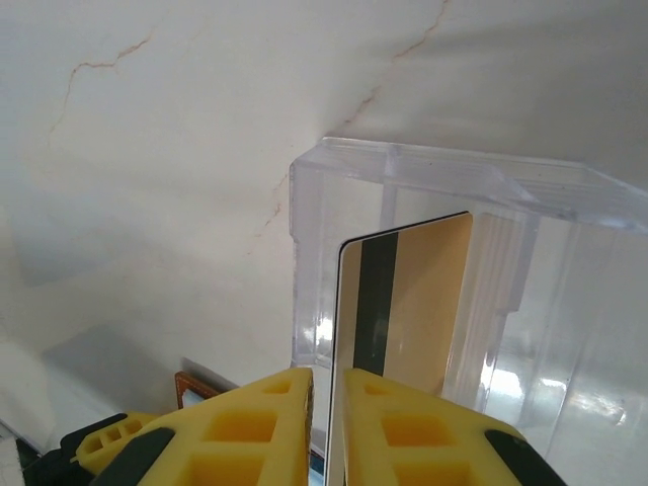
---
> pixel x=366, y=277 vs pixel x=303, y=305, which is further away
Pixel x=303, y=305.
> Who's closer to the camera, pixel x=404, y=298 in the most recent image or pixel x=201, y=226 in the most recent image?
Pixel x=404, y=298 in the most recent image.
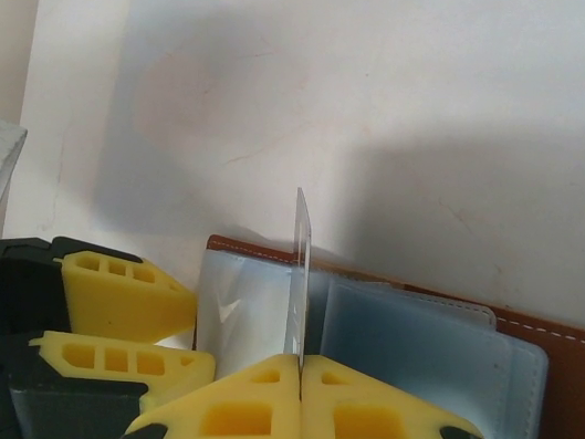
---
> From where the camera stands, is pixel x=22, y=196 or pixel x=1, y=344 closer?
Pixel x=1, y=344.
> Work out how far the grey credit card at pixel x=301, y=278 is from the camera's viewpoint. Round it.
14 cm.
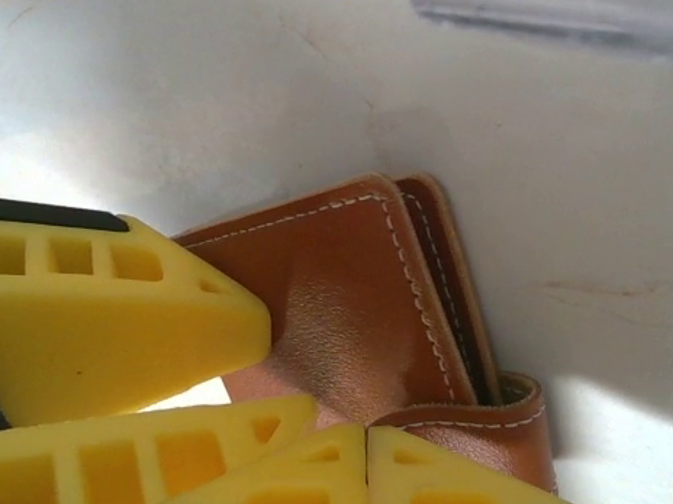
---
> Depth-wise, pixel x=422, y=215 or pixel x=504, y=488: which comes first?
Pixel x=504, y=488.
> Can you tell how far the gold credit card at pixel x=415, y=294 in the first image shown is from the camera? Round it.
12 cm.
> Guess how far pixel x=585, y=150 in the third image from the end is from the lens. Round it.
12 cm.
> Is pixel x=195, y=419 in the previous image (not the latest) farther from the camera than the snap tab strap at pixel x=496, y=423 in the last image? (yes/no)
No.
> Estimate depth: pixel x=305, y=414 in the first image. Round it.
7 cm.
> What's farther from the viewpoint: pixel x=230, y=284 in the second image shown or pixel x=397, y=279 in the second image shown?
Pixel x=230, y=284 in the second image shown.
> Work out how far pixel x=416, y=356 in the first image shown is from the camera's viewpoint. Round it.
13 cm.
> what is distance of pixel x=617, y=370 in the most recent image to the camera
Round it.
9 cm.
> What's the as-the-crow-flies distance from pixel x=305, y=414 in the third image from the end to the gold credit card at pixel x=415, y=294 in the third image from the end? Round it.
6 cm.
